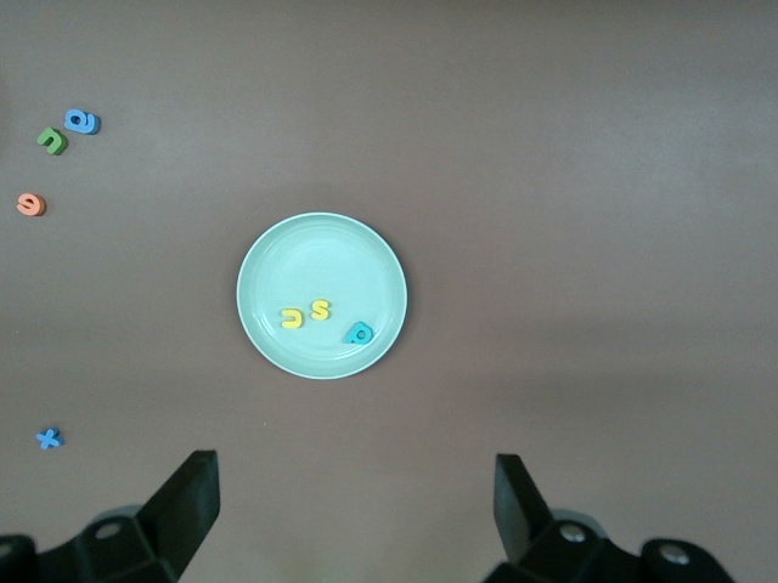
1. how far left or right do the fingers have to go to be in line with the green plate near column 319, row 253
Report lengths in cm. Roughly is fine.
7 cm to the left
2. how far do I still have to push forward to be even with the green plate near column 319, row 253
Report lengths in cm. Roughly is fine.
41 cm
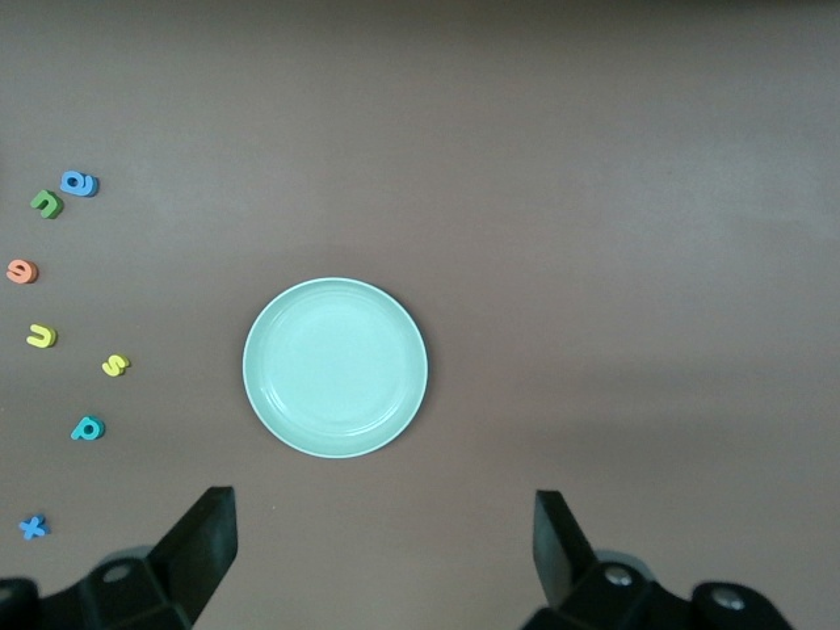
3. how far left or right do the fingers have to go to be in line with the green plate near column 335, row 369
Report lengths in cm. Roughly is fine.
8 cm to the left
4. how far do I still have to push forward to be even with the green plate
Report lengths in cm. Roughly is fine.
40 cm
